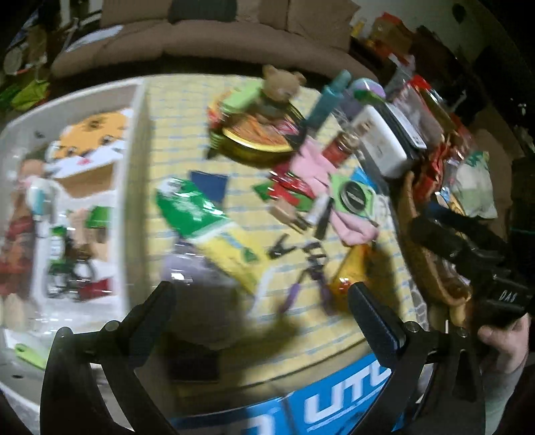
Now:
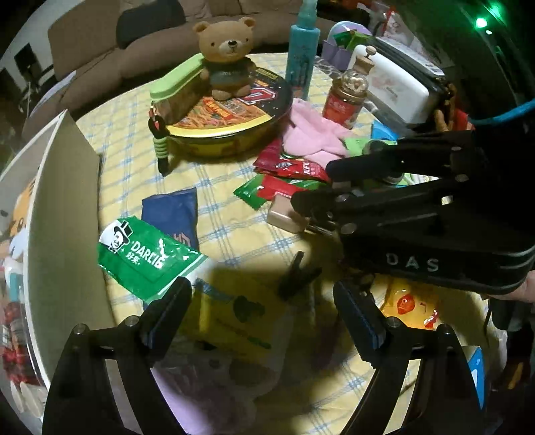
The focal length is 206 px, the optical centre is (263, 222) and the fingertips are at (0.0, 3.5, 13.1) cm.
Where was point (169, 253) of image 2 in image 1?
[207, 211]
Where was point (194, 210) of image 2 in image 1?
[223, 190]
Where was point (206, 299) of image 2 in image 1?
[226, 243]
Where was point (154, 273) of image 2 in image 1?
[195, 221]
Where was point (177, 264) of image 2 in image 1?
[211, 219]
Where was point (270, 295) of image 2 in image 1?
[263, 254]
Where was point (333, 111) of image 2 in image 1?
[330, 152]
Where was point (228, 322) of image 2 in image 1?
[238, 261]
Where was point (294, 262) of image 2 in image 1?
[280, 240]
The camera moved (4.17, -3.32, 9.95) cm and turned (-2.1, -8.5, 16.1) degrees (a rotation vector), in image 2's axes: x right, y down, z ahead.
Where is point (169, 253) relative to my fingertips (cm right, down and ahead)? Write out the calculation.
In image 1: (207, 211)
Lens distortion: too large to triangulate
Estimated depth ≈ 14.9 cm
Right of the camera ≈ -7.4 cm
Down from the camera ≈ 2.4 cm
Offset = (right, down, depth) − fingertips = (-7.4, 2.4, 14.9) − (0.0, 3.5, 13.1) = (-7.4, -1.1, 1.8) cm
Would the fingertips close on that exact spot? no
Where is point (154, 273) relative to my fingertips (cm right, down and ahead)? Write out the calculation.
In image 1: (195, 221)
Lens distortion: too large to triangulate
Estimated depth ≈ 14.1 cm
Right of the camera ≈ -8.4 cm
Down from the camera ≈ 4.0 cm
Offset = (right, down, depth) − fingertips = (-8.4, 4.0, 14.1) − (0.0, 3.5, 13.1) = (-8.4, 0.5, 1.0) cm
Would the fingertips close on that exact spot? no
